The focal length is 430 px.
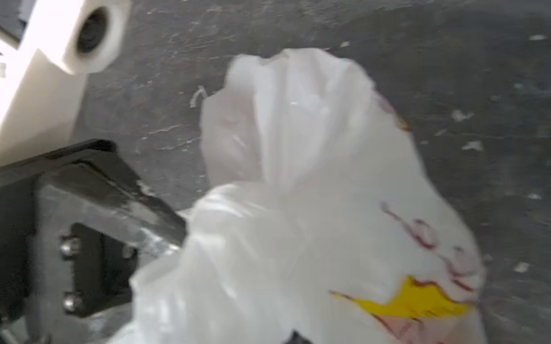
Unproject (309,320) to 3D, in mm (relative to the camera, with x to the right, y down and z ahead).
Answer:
(8, 41, 144)

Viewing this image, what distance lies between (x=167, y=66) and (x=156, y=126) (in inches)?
2.82

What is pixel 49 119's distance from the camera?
0.16 metres

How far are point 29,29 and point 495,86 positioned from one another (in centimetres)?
33.8

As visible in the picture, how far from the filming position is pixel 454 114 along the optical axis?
37.1 cm

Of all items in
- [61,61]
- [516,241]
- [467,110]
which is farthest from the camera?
[467,110]

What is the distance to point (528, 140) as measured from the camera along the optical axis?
350 millimetres

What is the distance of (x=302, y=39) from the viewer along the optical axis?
43.4 cm

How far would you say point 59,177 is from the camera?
15.3cm

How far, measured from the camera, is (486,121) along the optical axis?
36.2cm

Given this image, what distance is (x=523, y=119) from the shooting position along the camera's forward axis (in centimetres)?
35.5

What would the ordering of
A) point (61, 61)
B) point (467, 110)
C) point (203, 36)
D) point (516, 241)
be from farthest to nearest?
point (203, 36)
point (467, 110)
point (516, 241)
point (61, 61)

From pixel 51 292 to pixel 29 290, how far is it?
0.039ft

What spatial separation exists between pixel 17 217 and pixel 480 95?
0.34 m

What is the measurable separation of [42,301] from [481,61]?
351mm

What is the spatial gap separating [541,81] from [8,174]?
359 mm

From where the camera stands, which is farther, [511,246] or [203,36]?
[203,36]

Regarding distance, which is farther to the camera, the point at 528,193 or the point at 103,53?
the point at 528,193

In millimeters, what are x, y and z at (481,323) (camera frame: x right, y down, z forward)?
(124, 87, 330)

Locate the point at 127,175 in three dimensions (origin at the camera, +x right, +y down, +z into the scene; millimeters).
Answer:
(-63, 2, 174)

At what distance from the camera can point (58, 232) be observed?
0.15 meters

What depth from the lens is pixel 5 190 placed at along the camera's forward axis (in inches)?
5.44
